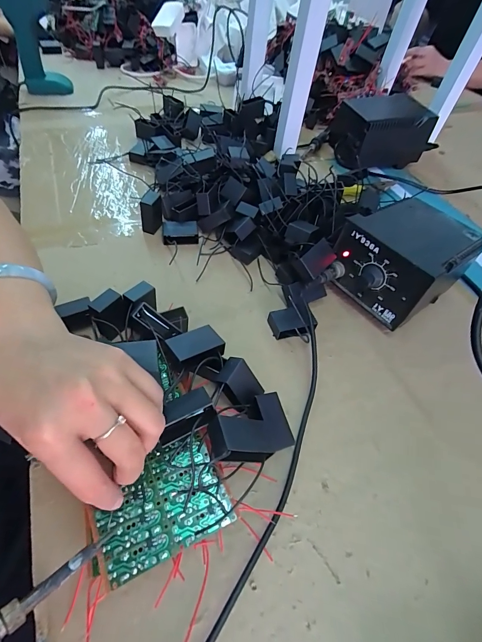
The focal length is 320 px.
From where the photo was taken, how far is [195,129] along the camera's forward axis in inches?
24.42

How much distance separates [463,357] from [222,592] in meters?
0.33

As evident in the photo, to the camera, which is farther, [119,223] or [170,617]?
[119,223]

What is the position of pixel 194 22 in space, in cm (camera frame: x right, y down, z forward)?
(-12.1, -75.8, 82.1)

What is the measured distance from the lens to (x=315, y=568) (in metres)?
0.24

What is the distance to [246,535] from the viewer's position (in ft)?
0.80

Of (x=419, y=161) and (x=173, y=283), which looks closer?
(x=173, y=283)

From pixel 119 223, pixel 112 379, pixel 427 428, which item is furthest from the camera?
pixel 119 223

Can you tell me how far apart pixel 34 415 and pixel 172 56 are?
1020 millimetres

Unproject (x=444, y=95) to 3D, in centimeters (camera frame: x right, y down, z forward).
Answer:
(37.7, -41.8, 61.7)

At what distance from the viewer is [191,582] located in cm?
22.2

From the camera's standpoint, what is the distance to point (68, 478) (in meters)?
0.17

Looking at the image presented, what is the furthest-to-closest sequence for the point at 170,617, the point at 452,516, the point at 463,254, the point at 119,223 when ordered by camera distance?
1. the point at 119,223
2. the point at 463,254
3. the point at 452,516
4. the point at 170,617

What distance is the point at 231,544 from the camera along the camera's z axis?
240 millimetres

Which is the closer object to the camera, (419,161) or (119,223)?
(119,223)

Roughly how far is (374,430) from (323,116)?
68.6 centimetres

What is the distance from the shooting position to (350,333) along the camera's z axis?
38.1 centimetres

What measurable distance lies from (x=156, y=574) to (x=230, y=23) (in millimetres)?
1110

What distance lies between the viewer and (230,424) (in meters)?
0.24

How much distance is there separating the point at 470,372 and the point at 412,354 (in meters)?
0.06

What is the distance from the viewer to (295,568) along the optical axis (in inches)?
9.29

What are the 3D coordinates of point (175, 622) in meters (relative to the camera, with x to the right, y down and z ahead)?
(-0.044, 0.201, 0.209)

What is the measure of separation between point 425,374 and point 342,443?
0.428 feet
